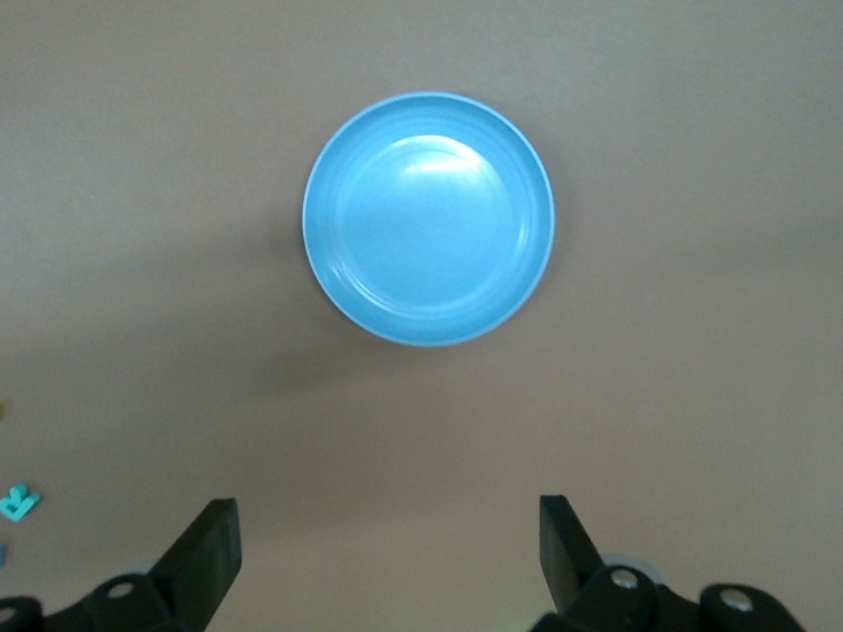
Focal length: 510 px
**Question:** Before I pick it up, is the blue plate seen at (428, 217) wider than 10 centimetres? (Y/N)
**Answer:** Y.

